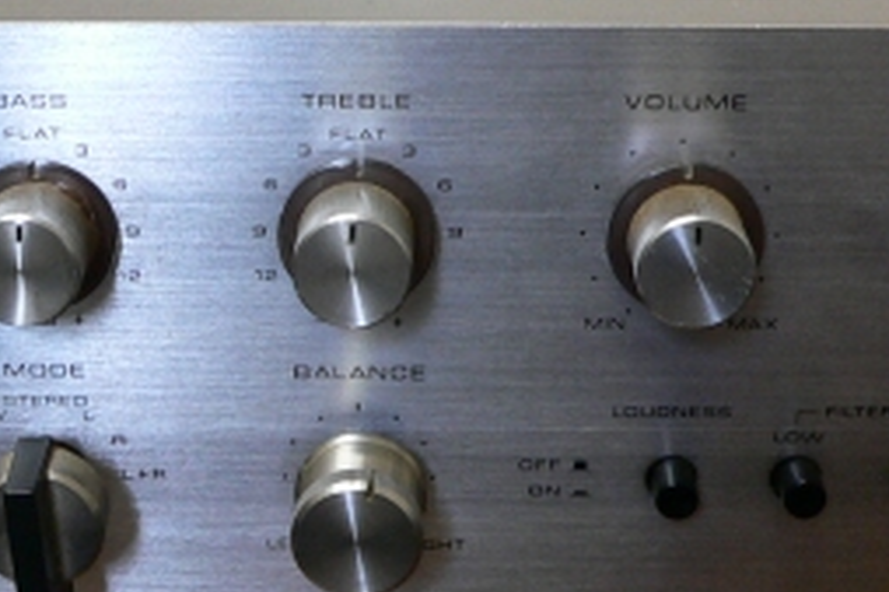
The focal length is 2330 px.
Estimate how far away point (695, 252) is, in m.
0.42
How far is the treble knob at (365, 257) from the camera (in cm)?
43.4
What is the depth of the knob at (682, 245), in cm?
43.1
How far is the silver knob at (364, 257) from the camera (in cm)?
43.4
